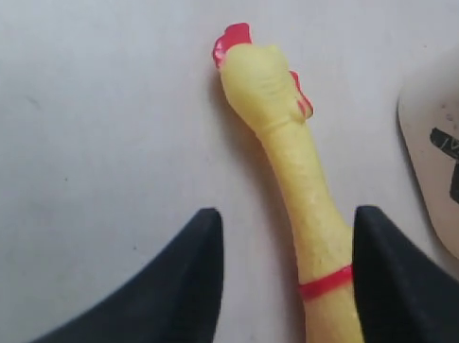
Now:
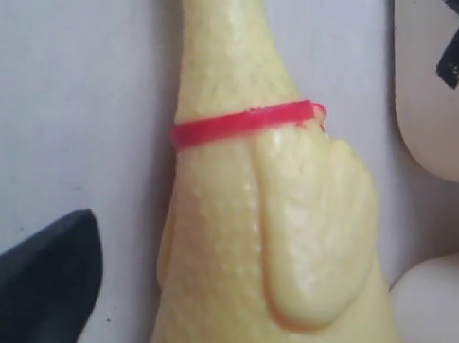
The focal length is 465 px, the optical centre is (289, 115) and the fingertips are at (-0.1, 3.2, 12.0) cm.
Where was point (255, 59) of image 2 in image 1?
[337, 236]
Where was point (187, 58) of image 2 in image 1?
[298, 243]
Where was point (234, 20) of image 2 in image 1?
[319, 216]
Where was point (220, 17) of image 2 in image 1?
[312, 216]
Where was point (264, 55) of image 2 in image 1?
[341, 232]
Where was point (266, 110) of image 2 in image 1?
[351, 266]
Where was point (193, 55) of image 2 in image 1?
[301, 241]
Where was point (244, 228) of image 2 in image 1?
[359, 340]
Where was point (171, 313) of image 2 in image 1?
out of view
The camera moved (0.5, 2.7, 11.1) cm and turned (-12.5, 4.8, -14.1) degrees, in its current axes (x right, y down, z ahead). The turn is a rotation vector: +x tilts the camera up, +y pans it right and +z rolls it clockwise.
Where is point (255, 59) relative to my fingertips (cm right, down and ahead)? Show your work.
Match in image 1: (337, 236)
Lens distortion: small
Without the rotation = (337, 236) rotated by (12.5, -4.8, 14.1) degrees = (280, 136)
Shift in y = 136 − 59 = 77 px
Pixels from centre = 136 − 115 = 21 px
Depth = (focal length × move down − pixels from centre × move ahead) ÷ shift = (465 × 2.7 − 21 × 11.1) ÷ 77 = (1255.5 − 233.1) ÷ 77 = 1022.4 ÷ 77 = 13.3 cm
Right of the camera = (x − centre x) × depth ÷ focal length = (255 − 289) × 13.3 ÷ 465 = -1.0 cm
Down from the camera = (y − centre y) × depth ÷ focal length = (59 − 115) × 13.3 ÷ 465 = -1.6 cm
Offset = (right, down, depth) − fingertips = (-1.0, -1.6, 13.3) − (-0.1, 3.2, 12.0) = (-0.9, -4.8, 1.3) cm
Between the fingers? no
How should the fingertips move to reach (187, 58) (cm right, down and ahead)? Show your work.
Match in image 1: (298, 243)
Lens distortion: small
Without the rotation = (298, 243) rotated by (12.5, -4.8, 14.1) degrees = (241, 133)
Shift in y = 133 − 58 = 75 px
Pixels from centre = 133 − 115 = 18 px
Depth = (focal length × move down − pixels from centre × move ahead) ÷ shift = (465 × 2.7 − 18 × 11.1) ÷ 75 = (1255.5 − 199.8) ÷ 75 = 1055.7 ÷ 75 = 14.1 cm
Right of the camera = (x − centre x) × depth ÷ focal length = (187 − 289) × 14.1 ÷ 465 = -3.1 cm
Down from the camera = (y − centre y) × depth ÷ focal length = (58 − 115) × 14.1 ÷ 465 = -1.7 cm
Offset = (right, down, depth) − fingertips = (-3.1, -1.7, 14.1) − (-0.1, 3.2, 12.0) = (-3.0, -4.9, 2.1) cm
Between the fingers? no
